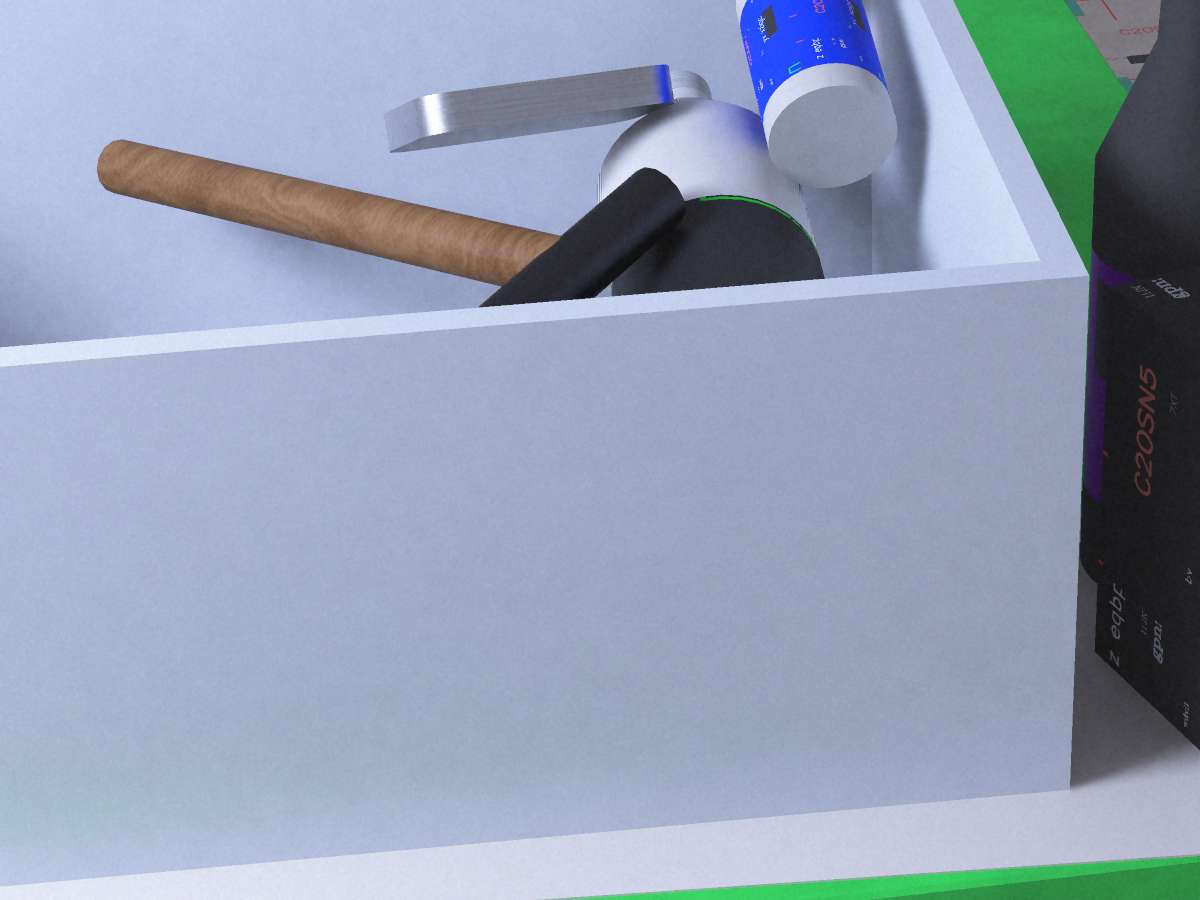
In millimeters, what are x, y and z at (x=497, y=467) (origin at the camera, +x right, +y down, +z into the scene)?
(-36, 6, 998)

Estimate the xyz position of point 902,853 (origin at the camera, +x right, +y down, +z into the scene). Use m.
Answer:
(0.112, 0.150, 1.062)

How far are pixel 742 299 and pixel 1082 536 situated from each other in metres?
0.300

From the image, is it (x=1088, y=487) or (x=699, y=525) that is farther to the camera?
(x=1088, y=487)

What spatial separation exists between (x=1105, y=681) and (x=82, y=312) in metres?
0.536

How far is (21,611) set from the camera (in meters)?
1.013

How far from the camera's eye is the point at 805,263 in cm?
114.7

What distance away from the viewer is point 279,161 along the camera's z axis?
1.353 meters

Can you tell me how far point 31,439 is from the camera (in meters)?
0.978

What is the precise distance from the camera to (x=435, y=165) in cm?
136.0

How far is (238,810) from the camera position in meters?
1.064

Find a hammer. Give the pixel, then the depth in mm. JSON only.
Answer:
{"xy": [411, 225], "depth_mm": 1165}

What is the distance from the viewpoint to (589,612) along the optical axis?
103.1 cm

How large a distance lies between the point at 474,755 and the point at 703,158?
28.1 cm

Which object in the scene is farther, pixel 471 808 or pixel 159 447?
pixel 471 808

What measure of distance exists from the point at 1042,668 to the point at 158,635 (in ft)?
1.064

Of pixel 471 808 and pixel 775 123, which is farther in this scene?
pixel 775 123

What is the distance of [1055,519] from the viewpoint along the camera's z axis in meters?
1.027
